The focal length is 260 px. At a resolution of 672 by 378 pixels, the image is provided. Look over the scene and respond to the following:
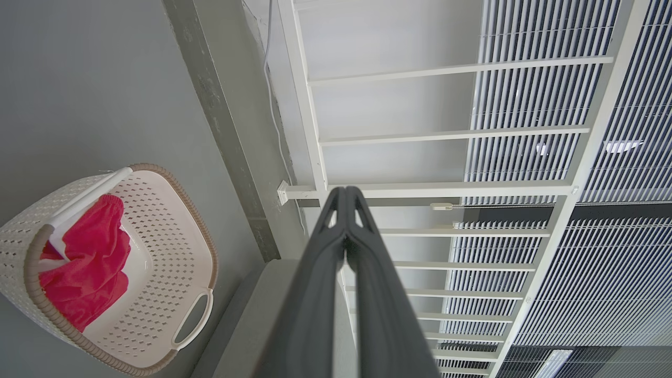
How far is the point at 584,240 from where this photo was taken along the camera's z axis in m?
1.042

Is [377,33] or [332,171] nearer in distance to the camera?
[377,33]

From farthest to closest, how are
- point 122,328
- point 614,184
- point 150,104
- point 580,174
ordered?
point 614,184 → point 580,174 → point 150,104 → point 122,328

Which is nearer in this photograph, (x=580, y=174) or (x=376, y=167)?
(x=580, y=174)

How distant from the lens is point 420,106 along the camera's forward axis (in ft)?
3.254

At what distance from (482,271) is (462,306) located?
0.240m

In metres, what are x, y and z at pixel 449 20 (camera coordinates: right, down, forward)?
(0.374, -0.526, 0.827)

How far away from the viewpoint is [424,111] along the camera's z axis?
3.283ft

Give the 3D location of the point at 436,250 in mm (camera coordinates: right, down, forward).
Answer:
(477, 329, 1209)

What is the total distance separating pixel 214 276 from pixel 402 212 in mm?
894

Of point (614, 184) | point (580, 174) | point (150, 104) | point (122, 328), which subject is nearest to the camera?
point (122, 328)

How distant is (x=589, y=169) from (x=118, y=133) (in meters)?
1.214

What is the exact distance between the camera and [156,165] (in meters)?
0.386

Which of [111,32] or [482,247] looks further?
[482,247]

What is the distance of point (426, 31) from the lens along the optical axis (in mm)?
856

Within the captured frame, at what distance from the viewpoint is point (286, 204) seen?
106.1 cm

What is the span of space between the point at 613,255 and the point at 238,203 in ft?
5.122

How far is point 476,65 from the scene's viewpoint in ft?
2.166

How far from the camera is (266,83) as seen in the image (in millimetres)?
927

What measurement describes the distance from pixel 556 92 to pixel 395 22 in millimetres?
535

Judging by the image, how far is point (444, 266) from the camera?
1084 mm

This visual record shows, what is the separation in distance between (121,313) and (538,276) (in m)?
1.311

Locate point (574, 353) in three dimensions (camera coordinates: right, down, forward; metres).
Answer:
(1.412, 1.021, 1.422)
